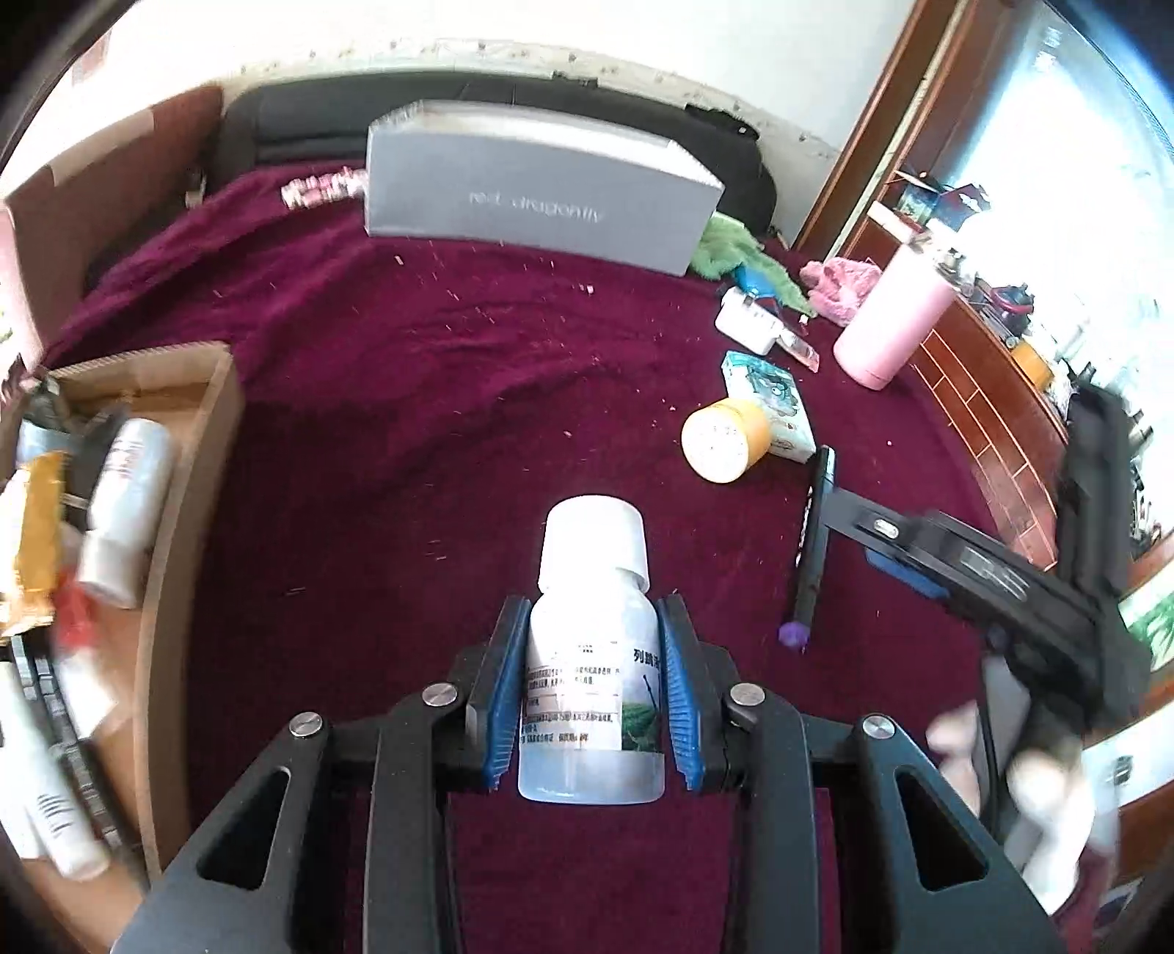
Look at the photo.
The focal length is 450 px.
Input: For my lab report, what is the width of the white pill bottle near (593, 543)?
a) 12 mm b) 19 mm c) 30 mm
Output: c
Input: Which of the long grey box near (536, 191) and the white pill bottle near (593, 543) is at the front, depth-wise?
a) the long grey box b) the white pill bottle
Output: b
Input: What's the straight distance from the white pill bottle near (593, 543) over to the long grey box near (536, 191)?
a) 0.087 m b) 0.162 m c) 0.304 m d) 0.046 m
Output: c
